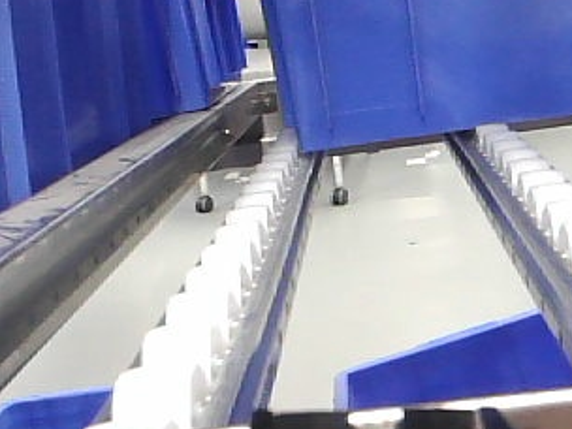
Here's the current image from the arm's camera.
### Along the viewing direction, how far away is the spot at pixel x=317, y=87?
0.685 meters

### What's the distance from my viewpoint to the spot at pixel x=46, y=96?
0.546 meters

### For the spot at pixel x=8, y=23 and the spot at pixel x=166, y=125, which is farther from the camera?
the spot at pixel x=166, y=125

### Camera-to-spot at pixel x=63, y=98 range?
0.582 meters

